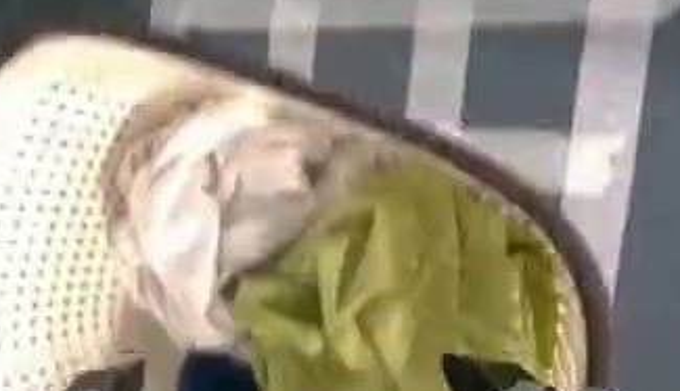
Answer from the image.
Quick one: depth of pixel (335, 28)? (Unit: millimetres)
About 624 mm.

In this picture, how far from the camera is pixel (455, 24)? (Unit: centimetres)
58.7 cm from the camera.

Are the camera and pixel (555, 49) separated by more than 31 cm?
yes

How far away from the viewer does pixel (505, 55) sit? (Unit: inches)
About 22.5 in.

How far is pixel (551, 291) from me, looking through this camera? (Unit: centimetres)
I'd estimate 44.8 cm.

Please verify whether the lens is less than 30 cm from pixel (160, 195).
no

